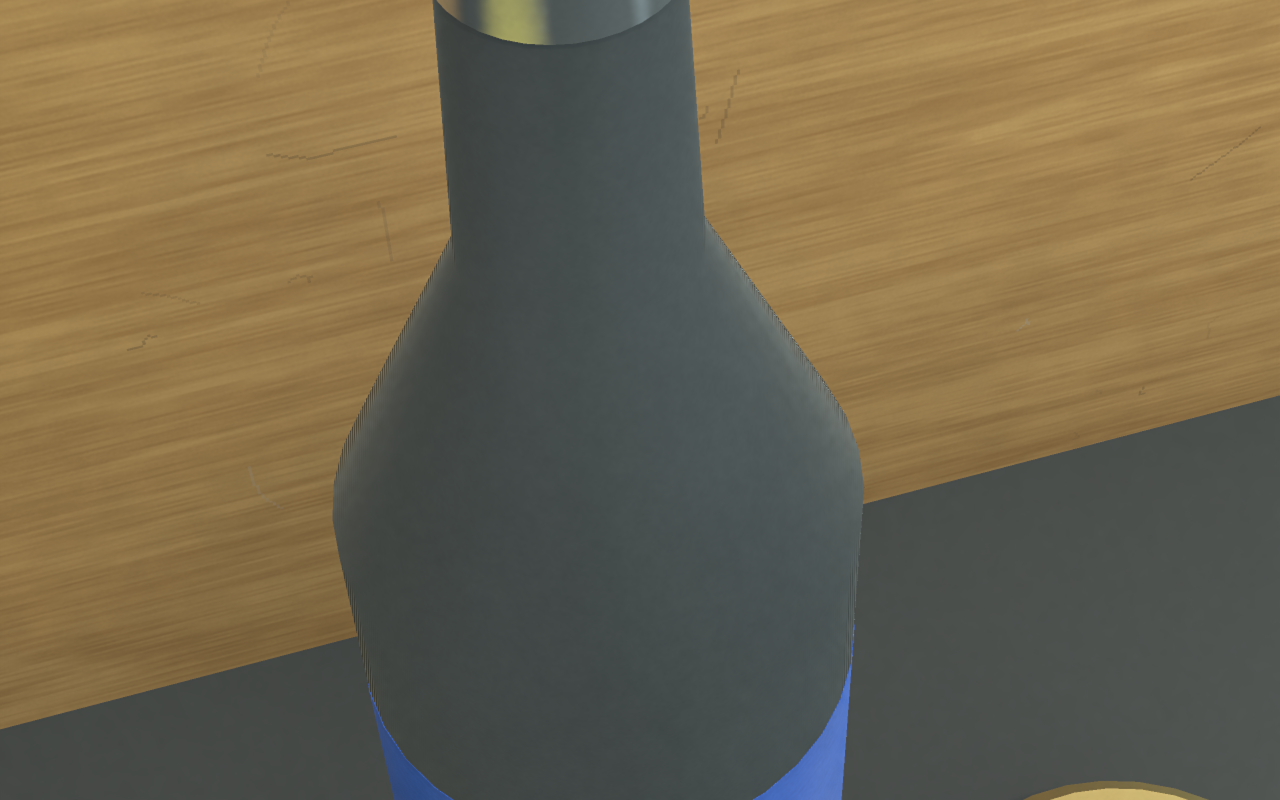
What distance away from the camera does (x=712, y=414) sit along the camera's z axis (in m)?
0.294

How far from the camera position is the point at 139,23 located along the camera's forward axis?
38.7 centimetres

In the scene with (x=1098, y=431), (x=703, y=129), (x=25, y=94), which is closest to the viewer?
(x=25, y=94)

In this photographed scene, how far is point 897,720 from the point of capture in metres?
0.520

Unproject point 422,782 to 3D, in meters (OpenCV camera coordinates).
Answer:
(-0.032, 0.057, 0.346)

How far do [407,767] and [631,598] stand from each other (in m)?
0.065

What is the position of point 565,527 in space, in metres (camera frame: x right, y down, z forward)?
(-0.009, 0.016, 0.294)

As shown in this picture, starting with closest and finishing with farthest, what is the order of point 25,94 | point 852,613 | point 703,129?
point 852,613 < point 25,94 < point 703,129

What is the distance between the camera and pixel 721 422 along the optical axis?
0.295m

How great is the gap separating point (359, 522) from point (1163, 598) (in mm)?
273

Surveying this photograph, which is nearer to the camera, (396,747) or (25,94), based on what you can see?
(396,747)

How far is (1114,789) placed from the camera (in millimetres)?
468

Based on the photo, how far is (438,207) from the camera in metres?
0.440

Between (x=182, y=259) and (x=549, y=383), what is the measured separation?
16.5 cm

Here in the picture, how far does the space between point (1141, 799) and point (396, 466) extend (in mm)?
219

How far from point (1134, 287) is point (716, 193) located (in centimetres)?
11.7

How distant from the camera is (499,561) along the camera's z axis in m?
0.299

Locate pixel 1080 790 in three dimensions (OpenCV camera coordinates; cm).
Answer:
(8.9, 7.9, 46.9)

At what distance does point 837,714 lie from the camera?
1.153 feet

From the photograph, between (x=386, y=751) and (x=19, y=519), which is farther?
(x=19, y=519)

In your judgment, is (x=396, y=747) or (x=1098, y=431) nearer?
(x=396, y=747)

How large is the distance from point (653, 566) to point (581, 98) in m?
0.071

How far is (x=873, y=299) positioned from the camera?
0.499 m
